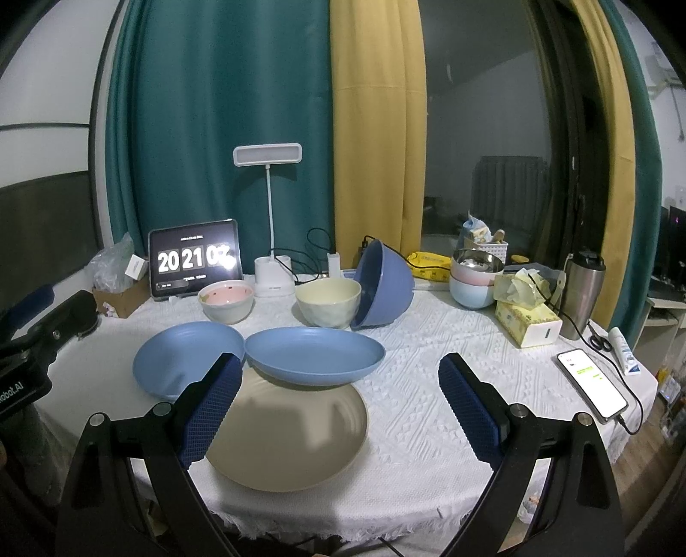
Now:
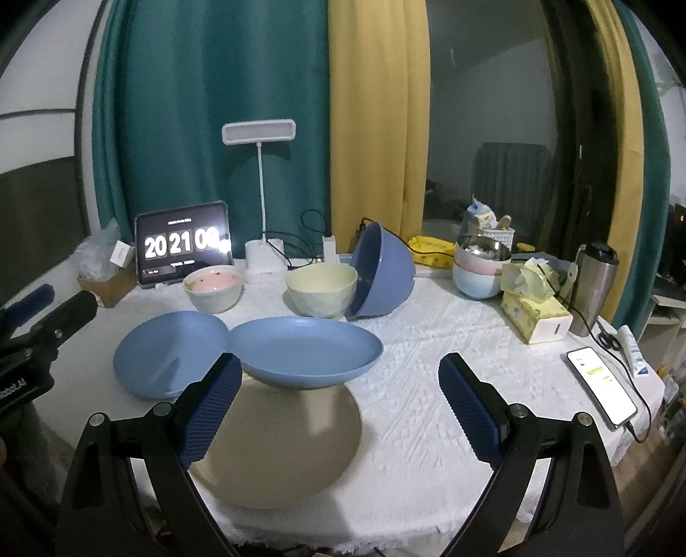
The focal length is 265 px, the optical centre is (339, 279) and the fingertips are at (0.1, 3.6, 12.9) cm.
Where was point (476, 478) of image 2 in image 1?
[473, 466]
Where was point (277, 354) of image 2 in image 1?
[287, 357]
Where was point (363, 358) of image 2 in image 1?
[368, 360]
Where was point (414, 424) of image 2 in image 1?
[415, 419]
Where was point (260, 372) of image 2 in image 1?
[273, 372]
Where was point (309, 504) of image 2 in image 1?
[320, 491]
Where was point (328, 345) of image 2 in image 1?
[334, 350]
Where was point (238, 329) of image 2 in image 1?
[251, 338]
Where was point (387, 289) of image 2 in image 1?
[388, 301]
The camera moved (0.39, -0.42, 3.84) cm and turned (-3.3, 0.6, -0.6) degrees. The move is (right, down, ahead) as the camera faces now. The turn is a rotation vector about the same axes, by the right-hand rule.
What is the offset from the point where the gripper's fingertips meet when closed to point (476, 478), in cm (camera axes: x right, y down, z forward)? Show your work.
Same point in image 1: (473, 466)
Lens distortion: too large to triangulate
Depth ≈ 17.4 cm
Right of the camera ≈ 13.1 cm
Down from the camera ≈ 19.1 cm
From the fingertips = (right, down, depth) - fingertips = (13.1, 19.1, 17.4) - (0.1, 3.6, 12.9) = (13.0, 15.5, 4.5) cm
Between the fingers? no
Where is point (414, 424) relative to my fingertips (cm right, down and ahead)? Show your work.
Same point in image 1: (415, 419)
Lens distortion: noticeable, but triangulation still works here
Without the rotation = (415, 419) rotated by (3.3, -0.6, 0.6) degrees = (409, 400)
Parallax in y = 400 - 424 = -24 px
Pixels from centre = 400 - 279 = 121 px
Depth = (focal length · move down - pixels from centre · move ahead) / parallax = (265 · (-0.42) - 121 · 3.84) / (-24) = (-111.3 - 464.64) / (-24) = -575.94 / (-24) = 24.0 cm
Right of the camera ≈ 7.8 cm
Down from the camera ≈ 15.2 cm
From the fingertips = (right, down, depth) - fingertips = (7.8, 15.2, 24.0) - (0.1, 3.6, 12.9) = (7.7, 11.6, 11.1) cm
Between the fingers? no
